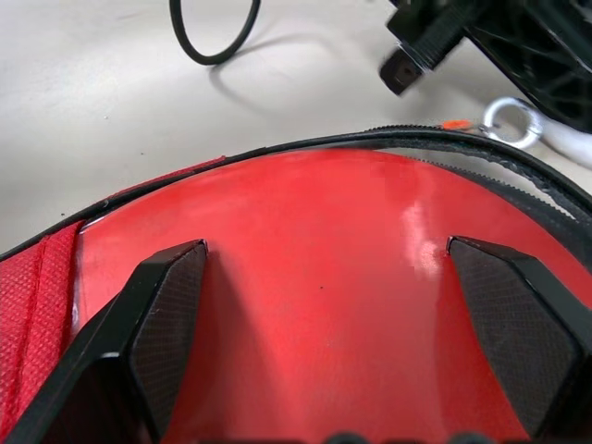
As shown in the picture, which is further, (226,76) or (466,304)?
(226,76)

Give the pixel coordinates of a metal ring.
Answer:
[511,121]

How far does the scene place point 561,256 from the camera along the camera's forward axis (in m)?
0.101

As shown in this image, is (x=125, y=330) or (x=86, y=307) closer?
(x=125, y=330)

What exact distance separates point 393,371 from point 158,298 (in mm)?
56

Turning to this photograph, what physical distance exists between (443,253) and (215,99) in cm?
13.4

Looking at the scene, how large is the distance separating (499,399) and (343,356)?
0.035 meters

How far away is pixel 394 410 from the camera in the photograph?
8.2 cm

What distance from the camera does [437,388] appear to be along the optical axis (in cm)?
8.2

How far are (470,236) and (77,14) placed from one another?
0.292 metres

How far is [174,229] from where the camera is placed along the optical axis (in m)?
0.107

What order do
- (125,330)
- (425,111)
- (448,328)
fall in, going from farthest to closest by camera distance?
(425,111) → (448,328) → (125,330)

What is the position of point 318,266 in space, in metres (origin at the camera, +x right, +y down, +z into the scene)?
(0.007, 0.013, 0.102)

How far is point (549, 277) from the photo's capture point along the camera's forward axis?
71 mm

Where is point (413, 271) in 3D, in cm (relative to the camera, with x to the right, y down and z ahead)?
(3.3, 1.4, 10.1)

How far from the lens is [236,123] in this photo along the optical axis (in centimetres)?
17.1

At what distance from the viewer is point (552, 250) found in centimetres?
10.1

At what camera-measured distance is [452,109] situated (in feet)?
0.526
